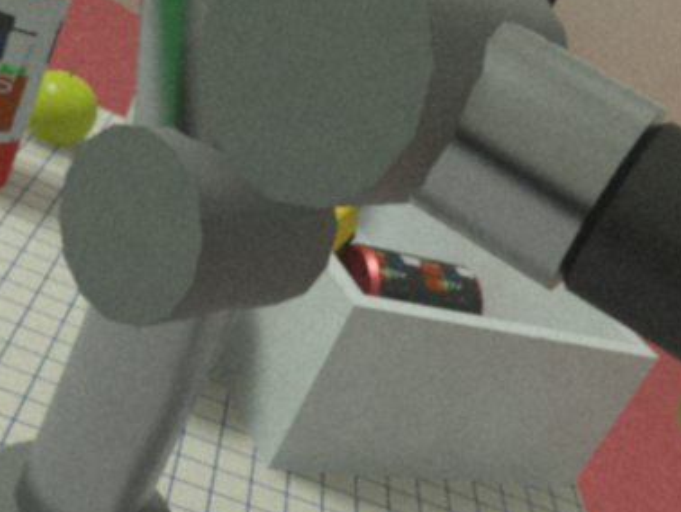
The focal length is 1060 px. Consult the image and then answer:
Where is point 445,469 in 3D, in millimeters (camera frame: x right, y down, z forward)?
(69, 141, 691)

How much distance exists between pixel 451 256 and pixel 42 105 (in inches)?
13.91

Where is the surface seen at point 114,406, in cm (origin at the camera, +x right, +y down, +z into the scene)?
(-8.9, 6.0, 42.0)

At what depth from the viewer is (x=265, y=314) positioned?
65.0cm

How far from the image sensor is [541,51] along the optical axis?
271 mm

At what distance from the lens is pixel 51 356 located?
62.5 cm

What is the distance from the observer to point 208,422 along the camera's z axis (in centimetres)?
63.5

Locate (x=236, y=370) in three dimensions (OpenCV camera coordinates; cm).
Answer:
(-6.5, 7.2, 66.8)

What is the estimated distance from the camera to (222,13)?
28.2 centimetres

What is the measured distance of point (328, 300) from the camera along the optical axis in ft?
1.96

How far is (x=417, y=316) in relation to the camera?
60.0 centimetres

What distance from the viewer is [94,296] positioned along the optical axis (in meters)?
0.40

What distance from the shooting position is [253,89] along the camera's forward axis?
0.28 metres

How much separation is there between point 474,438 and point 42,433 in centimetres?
32.4
